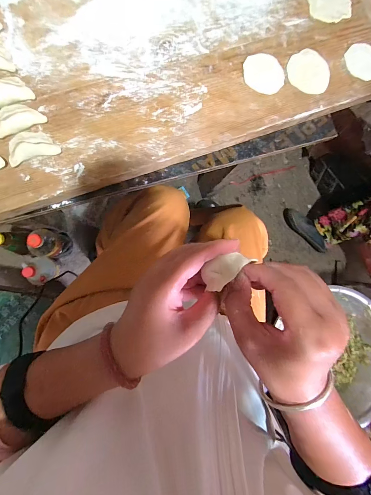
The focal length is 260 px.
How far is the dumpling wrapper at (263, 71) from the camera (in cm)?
42.4
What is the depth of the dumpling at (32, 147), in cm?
34.9
